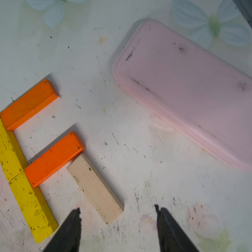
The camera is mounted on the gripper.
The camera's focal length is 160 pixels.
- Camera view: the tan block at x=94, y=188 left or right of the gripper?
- My answer: left.
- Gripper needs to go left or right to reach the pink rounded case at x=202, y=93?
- I'd say right.
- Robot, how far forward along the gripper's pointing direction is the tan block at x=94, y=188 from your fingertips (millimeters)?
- 90 mm along the approach axis.
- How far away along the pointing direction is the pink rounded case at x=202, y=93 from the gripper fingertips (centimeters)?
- About 11.5 cm along the axis.
